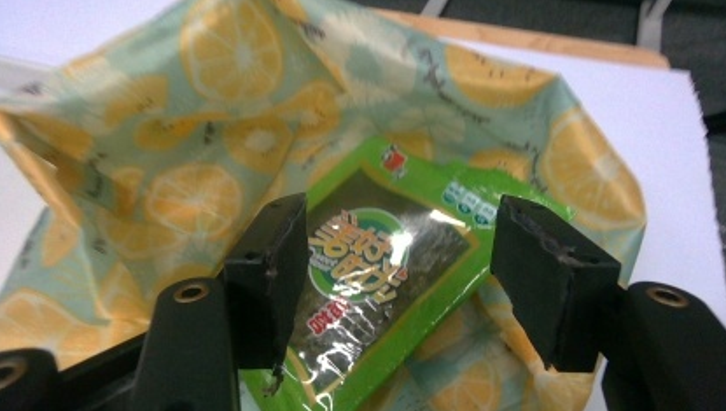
1. distance camera point x=525, y=16
a) 149.5 centimetres
b) 68.4 centimetres
a) 149.5 centimetres
2. How far is the packet at pixel x=387, y=285 from me, looking through this camera?
a) 27.2 centimetres
b) 44.1 centimetres
c) 16.8 centimetres
c) 16.8 centimetres
3. Need depth of the white worktop at pixel x=676, y=137 from the camera.
a) 25.2 centimetres
b) 13.7 centimetres
a) 25.2 centimetres
4. Does point x=181, y=63 appear deeper in the image than point x=132, y=320?
a) Yes
b) No
a) Yes
